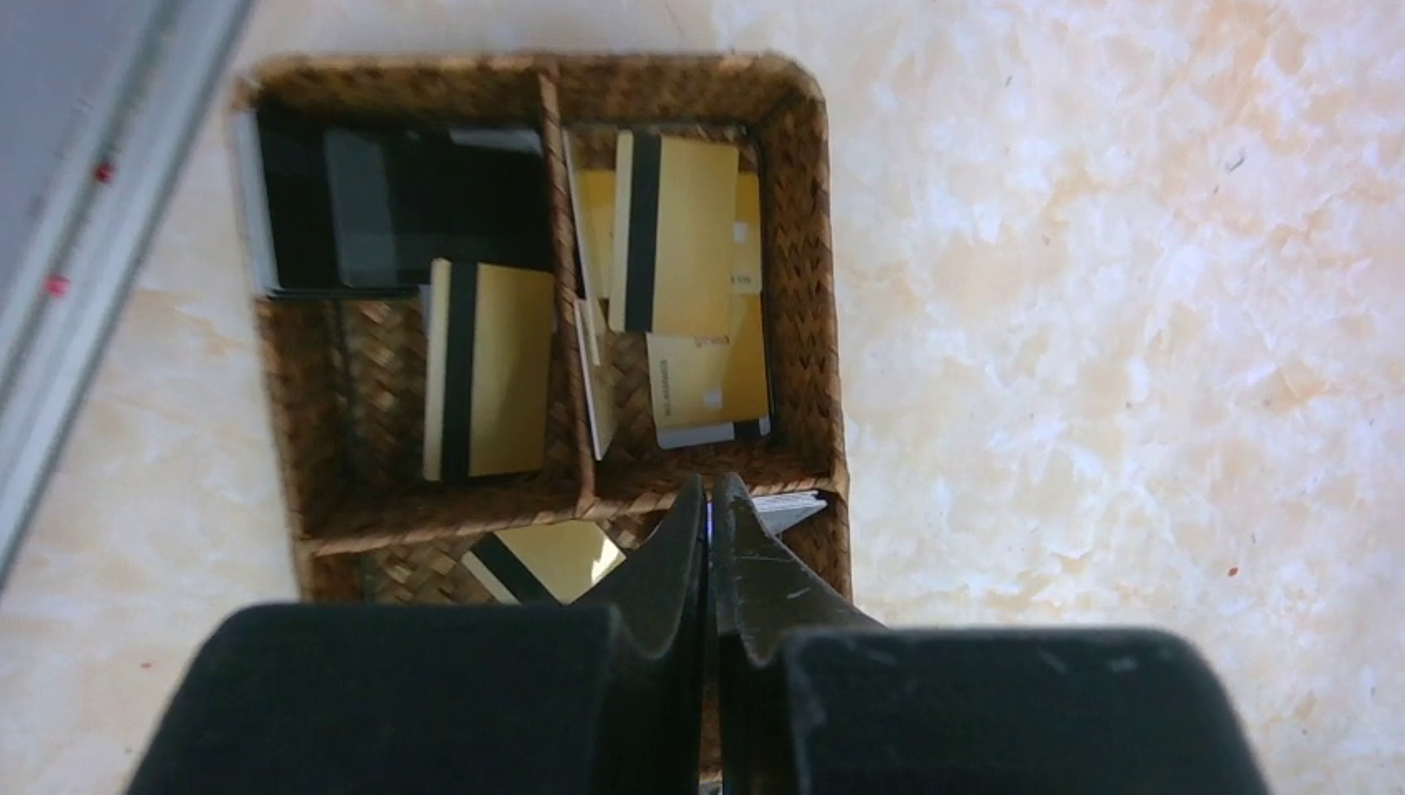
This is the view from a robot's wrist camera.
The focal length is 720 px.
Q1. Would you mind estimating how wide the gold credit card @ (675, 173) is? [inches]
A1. approximately 2.1 inches

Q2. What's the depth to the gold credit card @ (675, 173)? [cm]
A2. approximately 31.4 centimetres

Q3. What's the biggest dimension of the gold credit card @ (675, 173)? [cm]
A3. approximately 8.5 centimetres

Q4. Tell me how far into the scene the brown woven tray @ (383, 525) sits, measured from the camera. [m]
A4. approximately 0.241 metres

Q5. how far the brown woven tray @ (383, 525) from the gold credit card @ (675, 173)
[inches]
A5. approximately 7.3 inches

